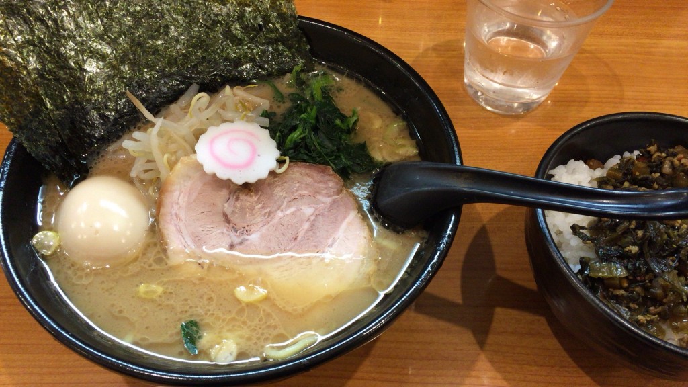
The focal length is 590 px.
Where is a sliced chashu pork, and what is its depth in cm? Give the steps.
Location: (269, 228)
Edge pixels: (158, 201), (367, 251)
Apparent span = √((367 − 158)² + (251 − 201)²) = 215 px
Real span ≈ 10.0 cm
Depth = focal length × real span ÷ apparent span = 590 × 10.0 ÷ 215 = 27.4 cm
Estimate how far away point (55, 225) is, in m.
0.275
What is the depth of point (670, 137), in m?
0.282
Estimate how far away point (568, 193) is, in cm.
23.2
